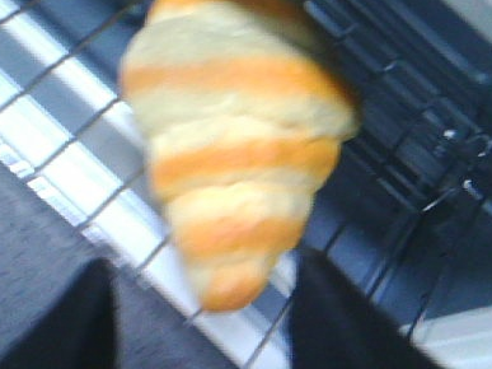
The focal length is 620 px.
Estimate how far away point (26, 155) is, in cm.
24.3
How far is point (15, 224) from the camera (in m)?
0.27
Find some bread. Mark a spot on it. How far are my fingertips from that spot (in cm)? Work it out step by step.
Where the fingertips would meet: at (212, 300), depth ≈ 11.7 cm
Bread: at (244, 107), depth ≈ 19.2 cm
Forward = object depth − fingertip depth = 19.2 − 11.7 = 7.5 cm
Right of the fingertips ≈ 1.1 cm
Down from the fingertips ≈ -3.9 cm
Straight-line distance = √(forward² + right² + down²) = √(7.5² + 1.1² + (-3.9)²) = 8.5 cm
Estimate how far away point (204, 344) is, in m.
0.27
